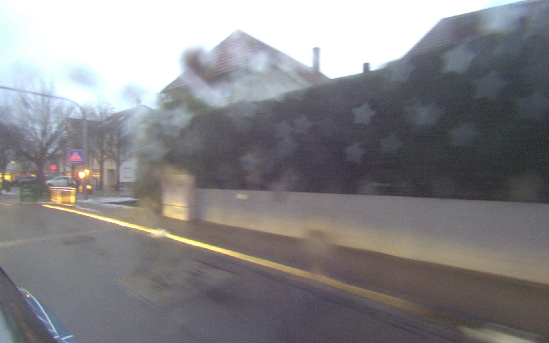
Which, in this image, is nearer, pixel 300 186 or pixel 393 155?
pixel 393 155

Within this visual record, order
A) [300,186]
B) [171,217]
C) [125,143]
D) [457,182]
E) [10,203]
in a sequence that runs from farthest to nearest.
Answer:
[125,143] > [10,203] > [171,217] > [300,186] > [457,182]

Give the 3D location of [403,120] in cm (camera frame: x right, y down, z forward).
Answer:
(206, -76, 441)

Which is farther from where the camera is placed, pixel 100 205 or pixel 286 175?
pixel 100 205

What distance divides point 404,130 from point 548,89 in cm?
165

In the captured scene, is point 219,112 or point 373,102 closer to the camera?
point 373,102

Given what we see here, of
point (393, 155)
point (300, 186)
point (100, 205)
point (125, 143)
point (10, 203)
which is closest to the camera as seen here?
point (393, 155)

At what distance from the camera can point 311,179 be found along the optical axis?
585 cm

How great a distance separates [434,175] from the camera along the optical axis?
166 inches

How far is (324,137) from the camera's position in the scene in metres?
5.49

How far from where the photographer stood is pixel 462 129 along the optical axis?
3885 millimetres

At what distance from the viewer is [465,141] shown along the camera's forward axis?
388 cm

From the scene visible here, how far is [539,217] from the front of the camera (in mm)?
3449

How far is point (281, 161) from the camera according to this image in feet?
20.9

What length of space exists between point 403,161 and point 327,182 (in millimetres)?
1470

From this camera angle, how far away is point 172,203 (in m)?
9.23

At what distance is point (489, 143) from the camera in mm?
3728

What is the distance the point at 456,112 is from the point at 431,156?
0.67m

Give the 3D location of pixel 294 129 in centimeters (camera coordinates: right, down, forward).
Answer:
(51, -83, 596)

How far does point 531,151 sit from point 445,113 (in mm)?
1049

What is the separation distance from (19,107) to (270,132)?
75.9 ft

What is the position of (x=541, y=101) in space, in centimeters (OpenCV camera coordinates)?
(316, -78, 332)

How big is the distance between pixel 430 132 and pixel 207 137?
5583 mm
